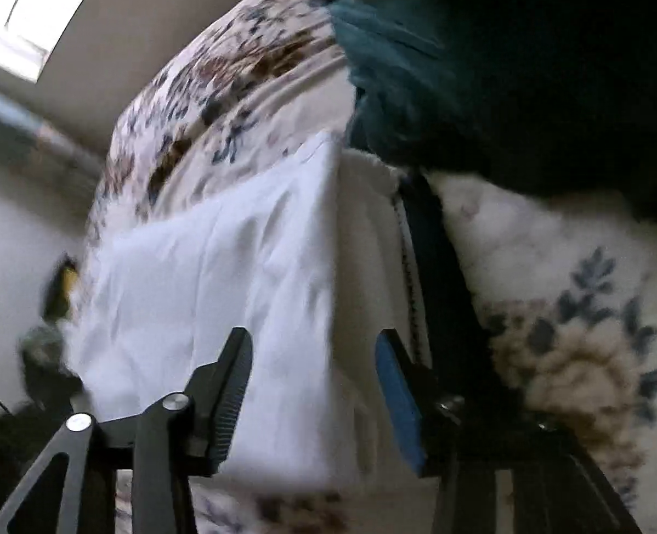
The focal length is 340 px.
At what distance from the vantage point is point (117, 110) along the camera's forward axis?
3.930 feet

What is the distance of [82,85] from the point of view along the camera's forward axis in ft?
3.35

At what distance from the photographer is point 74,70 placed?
0.94 meters

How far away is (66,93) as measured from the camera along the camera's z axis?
1025 mm

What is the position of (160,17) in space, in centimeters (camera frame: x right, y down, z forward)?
(-60.4, -89.6, 84.8)

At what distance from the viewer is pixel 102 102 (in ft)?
3.73

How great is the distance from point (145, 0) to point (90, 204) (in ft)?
3.88

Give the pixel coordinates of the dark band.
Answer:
(435, 271)

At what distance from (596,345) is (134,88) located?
1.60 metres

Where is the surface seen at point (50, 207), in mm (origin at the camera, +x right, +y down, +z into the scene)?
(-1659, -326, 1469)

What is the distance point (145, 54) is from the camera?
977mm

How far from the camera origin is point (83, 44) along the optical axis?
0.84 meters

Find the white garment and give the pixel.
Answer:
(227,293)

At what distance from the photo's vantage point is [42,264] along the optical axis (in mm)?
1399
